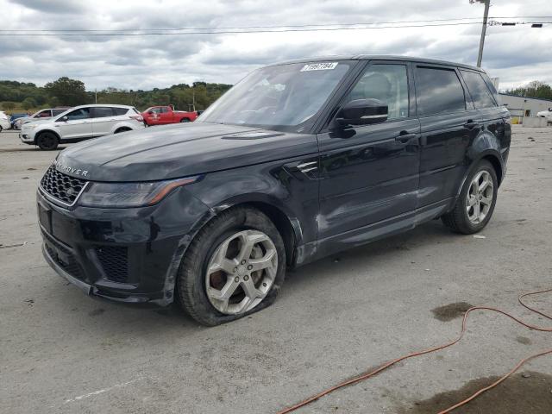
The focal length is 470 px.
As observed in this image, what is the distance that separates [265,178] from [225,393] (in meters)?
1.36

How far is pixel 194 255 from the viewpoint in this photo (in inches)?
113

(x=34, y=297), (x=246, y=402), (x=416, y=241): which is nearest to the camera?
(x=246, y=402)

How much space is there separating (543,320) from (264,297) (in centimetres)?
190

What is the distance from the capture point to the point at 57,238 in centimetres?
303

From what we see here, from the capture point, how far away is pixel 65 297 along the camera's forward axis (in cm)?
361

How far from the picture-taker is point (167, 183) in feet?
9.05

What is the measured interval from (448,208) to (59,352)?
3.70m

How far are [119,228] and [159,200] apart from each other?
278mm

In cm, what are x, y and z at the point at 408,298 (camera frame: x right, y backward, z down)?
(100, -356, 69)

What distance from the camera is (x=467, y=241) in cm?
503

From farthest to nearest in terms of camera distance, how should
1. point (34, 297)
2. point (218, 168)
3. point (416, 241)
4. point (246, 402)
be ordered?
point (416, 241), point (34, 297), point (218, 168), point (246, 402)

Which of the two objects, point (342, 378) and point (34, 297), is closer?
point (342, 378)

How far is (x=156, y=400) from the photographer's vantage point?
2379 millimetres

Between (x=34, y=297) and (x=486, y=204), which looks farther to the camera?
(x=486, y=204)

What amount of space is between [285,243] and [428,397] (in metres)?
1.46

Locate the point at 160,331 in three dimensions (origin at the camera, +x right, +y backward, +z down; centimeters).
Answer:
(-76, -311, 82)

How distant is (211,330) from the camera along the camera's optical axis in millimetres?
3096

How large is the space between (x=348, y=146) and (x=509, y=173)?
7.61 meters

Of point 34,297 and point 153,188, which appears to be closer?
point 153,188

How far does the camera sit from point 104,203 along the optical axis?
272cm

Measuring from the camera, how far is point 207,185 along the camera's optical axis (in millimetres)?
2873

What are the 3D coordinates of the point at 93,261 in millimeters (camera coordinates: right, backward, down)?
(-1088, -2820, 327)
